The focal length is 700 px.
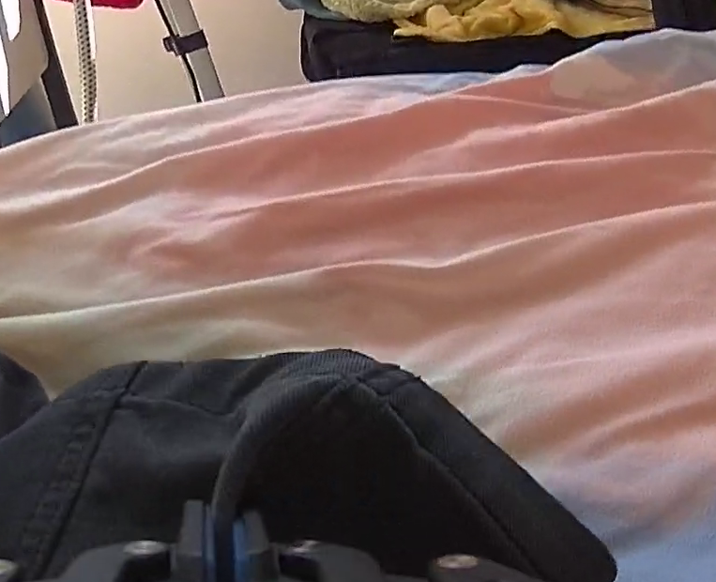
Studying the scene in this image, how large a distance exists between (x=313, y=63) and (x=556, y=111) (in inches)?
36.98

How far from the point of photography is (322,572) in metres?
0.084

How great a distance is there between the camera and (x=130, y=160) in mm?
499

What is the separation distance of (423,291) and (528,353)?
0.068 m

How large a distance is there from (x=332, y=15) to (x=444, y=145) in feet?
3.362

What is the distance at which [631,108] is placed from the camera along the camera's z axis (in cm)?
42.5

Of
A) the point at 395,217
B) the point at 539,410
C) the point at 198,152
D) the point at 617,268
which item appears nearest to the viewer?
the point at 539,410

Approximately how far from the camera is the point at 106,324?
0.370 meters

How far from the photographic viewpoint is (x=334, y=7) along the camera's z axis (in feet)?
4.341

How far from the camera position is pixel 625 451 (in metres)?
0.261

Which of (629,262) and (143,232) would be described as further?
(143,232)

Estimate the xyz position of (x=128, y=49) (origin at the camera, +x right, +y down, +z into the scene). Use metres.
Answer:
(-0.544, -0.611, 1.593)

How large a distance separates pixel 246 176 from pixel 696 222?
0.281 m

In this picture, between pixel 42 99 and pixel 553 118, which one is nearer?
pixel 553 118

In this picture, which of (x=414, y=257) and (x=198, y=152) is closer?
(x=414, y=257)

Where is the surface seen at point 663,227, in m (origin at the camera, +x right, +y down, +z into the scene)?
(0.167, -0.036, 0.353)

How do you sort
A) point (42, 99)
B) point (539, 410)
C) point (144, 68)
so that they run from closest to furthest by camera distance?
1. point (539, 410)
2. point (42, 99)
3. point (144, 68)

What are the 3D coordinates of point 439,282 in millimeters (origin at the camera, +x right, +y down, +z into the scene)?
(42, -5, 355)

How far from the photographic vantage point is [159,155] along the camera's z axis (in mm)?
496

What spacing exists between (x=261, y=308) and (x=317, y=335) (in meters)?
0.037

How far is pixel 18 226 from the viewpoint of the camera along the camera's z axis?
0.465 m

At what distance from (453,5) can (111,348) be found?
113.4 centimetres

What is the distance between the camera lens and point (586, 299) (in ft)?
1.086
